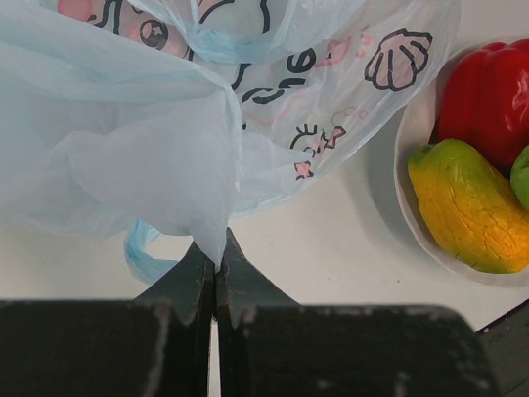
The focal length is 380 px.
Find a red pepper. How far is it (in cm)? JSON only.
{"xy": [484, 113], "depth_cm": 27.1}
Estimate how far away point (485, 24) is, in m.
0.345
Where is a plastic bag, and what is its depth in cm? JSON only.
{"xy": [58, 123], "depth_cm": 27.9}
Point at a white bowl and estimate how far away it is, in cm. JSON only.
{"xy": [418, 118], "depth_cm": 30.6}
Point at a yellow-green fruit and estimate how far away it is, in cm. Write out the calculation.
Location: (475, 217)
Edge pixels: (430, 145), (511, 272)
Size in the image = √((511 - 430)² + (272 - 145)²) = 151 px
Real size ≈ 10.5 cm
Distance = focal length · real size / size in the image = 380 · 10.5 / 151 = 26.4 cm
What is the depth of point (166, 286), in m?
0.088
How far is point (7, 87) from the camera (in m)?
0.289
